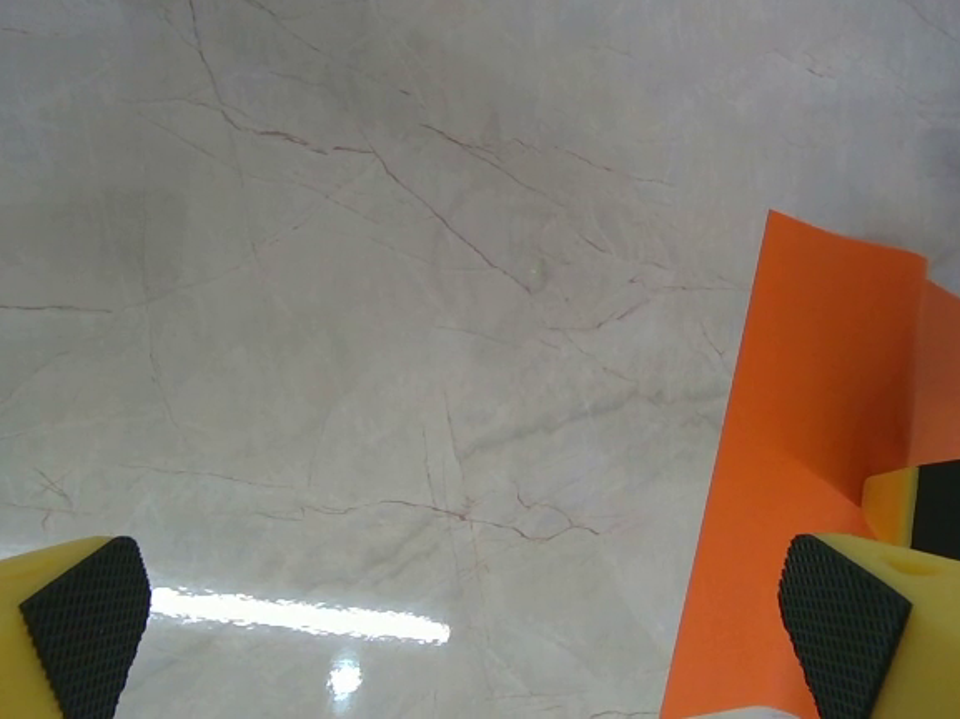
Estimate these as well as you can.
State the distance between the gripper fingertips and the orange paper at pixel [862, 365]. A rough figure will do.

Roughly 0.24 metres

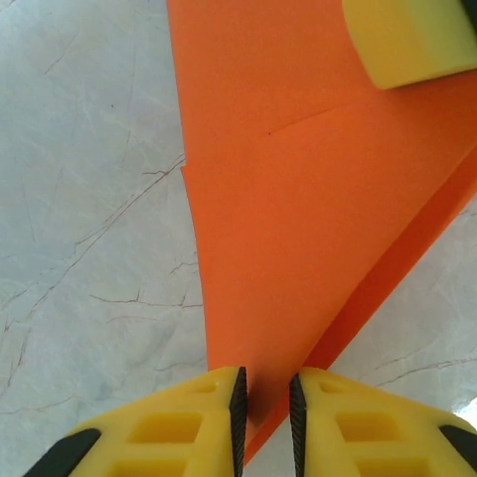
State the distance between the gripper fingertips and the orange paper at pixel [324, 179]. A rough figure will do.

Roughly 0.05 metres

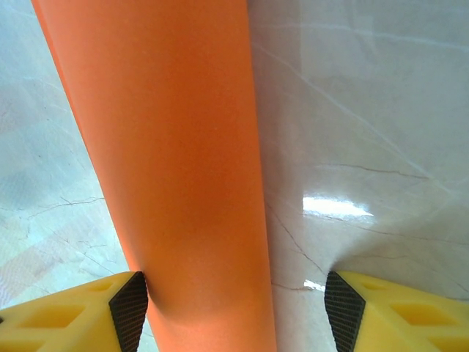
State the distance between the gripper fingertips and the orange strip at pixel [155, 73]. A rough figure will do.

Roughly 0.07 metres

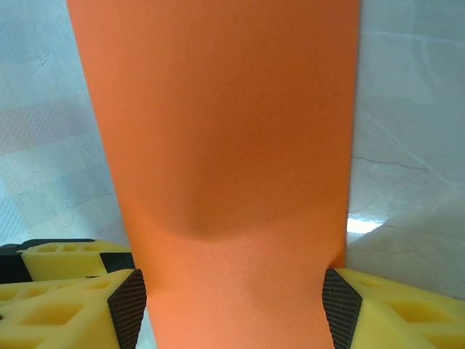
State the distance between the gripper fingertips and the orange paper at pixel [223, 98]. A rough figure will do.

Roughly 0.06 metres

